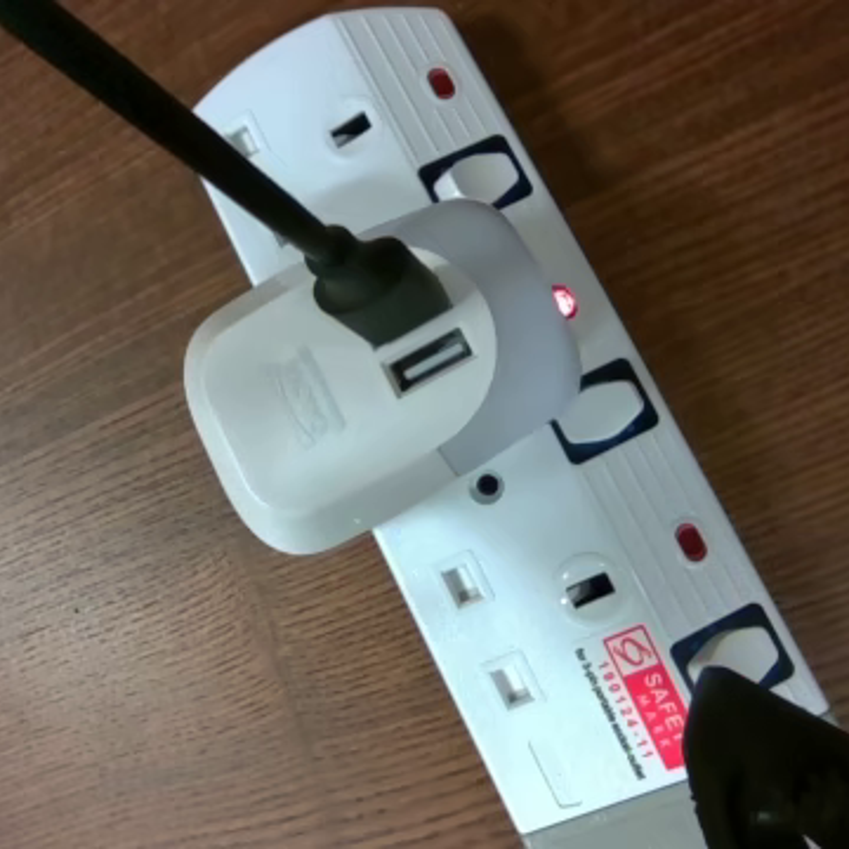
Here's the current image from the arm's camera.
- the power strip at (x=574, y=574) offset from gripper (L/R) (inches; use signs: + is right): +2.0
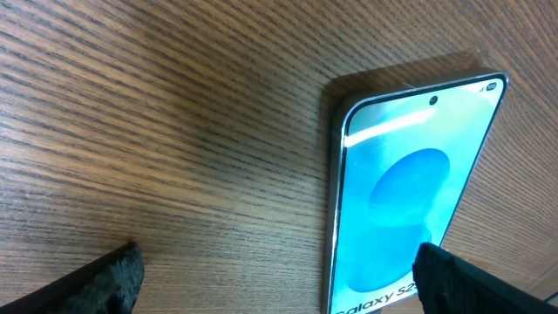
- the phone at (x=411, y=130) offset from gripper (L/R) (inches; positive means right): +1.9
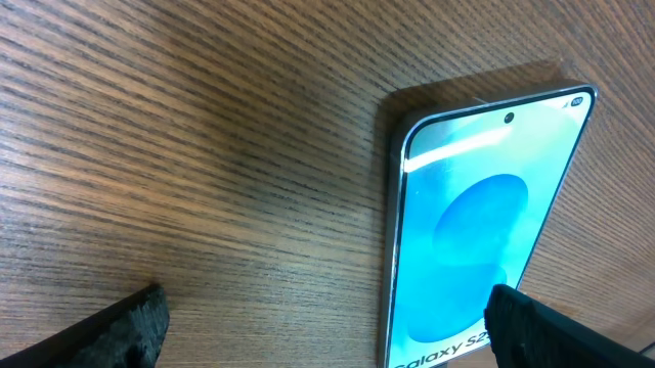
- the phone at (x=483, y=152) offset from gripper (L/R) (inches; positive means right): +1.9
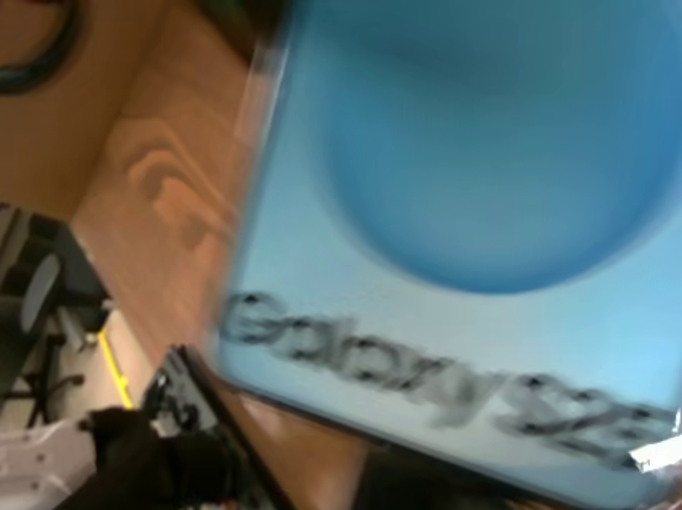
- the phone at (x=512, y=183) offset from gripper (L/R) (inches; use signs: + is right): +1.3
